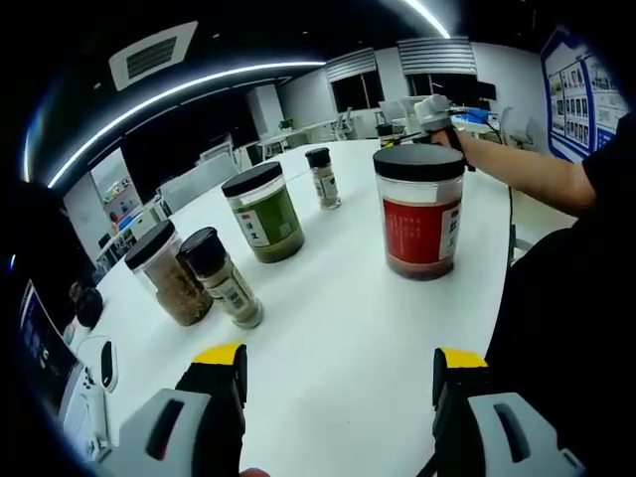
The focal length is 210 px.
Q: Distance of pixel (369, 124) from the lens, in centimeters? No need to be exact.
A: 391 cm.
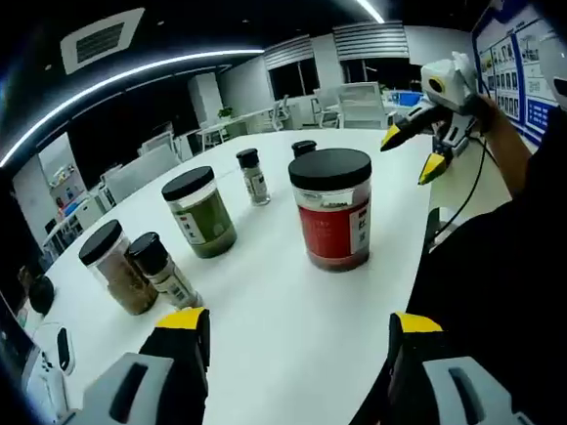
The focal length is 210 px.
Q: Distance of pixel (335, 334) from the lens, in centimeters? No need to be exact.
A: 16 cm.
